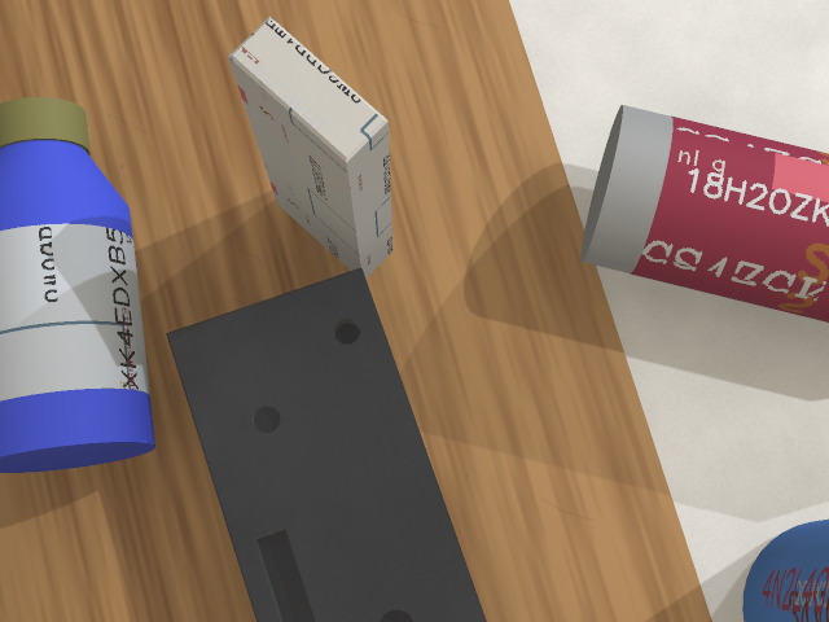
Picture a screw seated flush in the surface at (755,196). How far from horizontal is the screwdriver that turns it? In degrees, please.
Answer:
86
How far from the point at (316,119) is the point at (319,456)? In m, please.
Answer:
0.103
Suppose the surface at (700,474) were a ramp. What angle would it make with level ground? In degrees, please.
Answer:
0
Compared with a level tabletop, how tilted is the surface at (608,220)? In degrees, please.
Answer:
44
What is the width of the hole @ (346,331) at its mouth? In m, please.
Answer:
0.007
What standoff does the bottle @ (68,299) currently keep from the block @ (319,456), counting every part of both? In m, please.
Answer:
0.009
